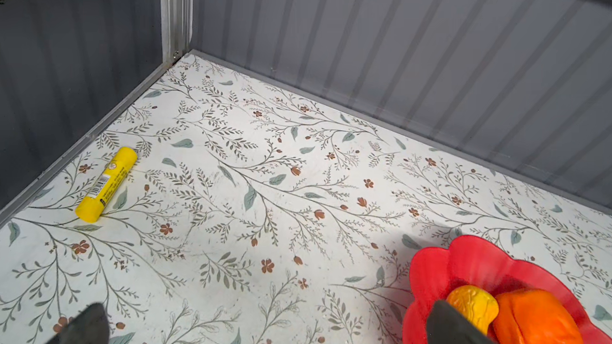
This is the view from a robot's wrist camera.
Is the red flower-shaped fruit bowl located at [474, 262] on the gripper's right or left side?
Right.
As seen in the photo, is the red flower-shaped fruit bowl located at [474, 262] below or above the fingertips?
Above.
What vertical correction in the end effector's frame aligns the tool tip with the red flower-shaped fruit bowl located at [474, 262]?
Down 22.1 cm.
